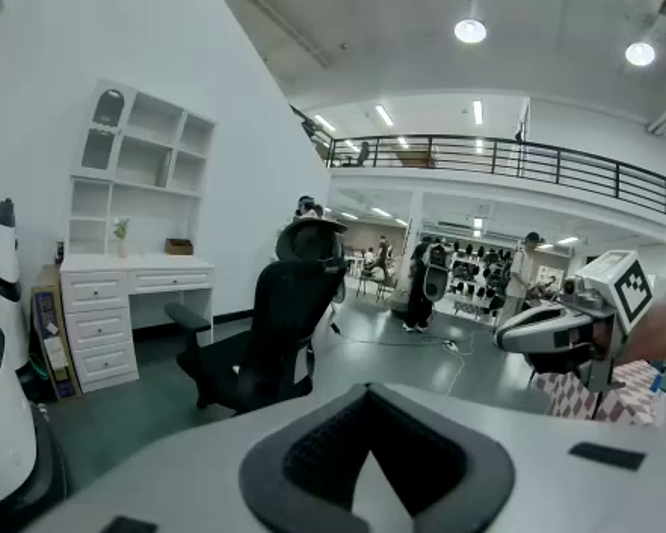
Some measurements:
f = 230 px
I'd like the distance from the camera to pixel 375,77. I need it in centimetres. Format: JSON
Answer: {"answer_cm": 497}
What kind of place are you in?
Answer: A large, open indoor workspace
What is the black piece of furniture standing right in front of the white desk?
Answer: An office chair
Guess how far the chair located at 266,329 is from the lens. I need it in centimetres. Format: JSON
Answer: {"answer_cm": 74}
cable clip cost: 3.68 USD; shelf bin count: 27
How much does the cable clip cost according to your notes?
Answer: 3.68 USD
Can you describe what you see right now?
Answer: I see a large indoor space with a white desk and shelves on the left, a black office chair, several people in the background, and an upper level with a black railing.
